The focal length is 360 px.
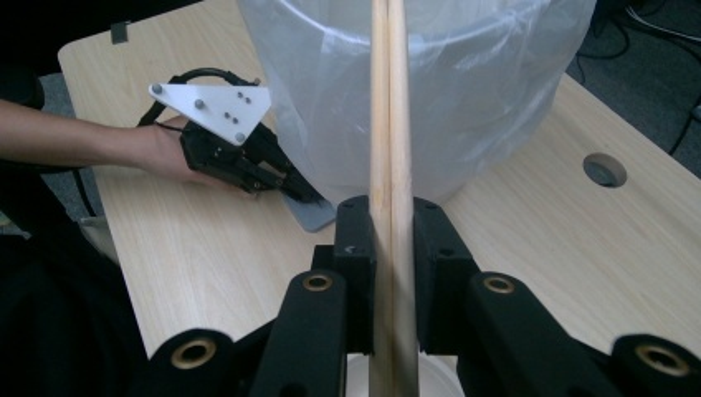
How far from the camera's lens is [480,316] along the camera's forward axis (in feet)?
0.20

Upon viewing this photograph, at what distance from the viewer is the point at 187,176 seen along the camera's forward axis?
13.53 inches

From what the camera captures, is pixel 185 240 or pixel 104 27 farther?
pixel 104 27

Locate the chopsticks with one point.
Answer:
[389,108]

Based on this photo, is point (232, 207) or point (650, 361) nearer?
point (650, 361)

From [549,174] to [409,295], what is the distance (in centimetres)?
40.0

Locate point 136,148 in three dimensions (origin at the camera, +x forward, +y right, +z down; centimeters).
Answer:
(33.0, -19.7, -4.6)

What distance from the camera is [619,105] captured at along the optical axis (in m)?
1.38

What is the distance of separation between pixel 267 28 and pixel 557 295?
344mm

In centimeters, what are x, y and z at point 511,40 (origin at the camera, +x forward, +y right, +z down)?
(17.0, 7.7, -7.5)

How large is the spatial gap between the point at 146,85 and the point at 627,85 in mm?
1705

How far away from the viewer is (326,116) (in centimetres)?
20.0

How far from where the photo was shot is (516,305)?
61 mm

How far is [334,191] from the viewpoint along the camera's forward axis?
0.27m

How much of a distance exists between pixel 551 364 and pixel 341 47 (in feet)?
0.49

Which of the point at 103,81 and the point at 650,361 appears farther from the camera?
the point at 103,81

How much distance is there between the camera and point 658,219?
1.271 feet

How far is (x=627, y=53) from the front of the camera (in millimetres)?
1514
